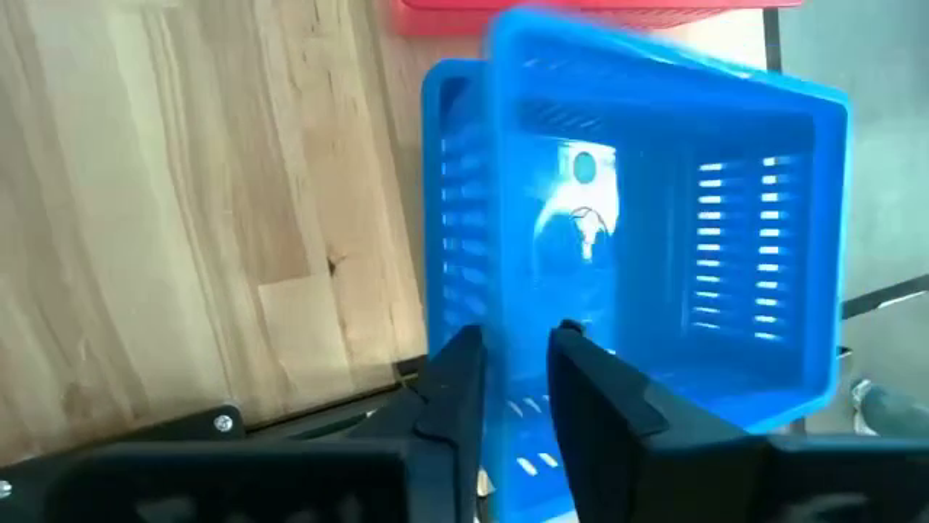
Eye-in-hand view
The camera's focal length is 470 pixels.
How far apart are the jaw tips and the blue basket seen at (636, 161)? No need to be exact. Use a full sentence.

The straight-line distance between the gripper tips and the blue basket is 13 cm.

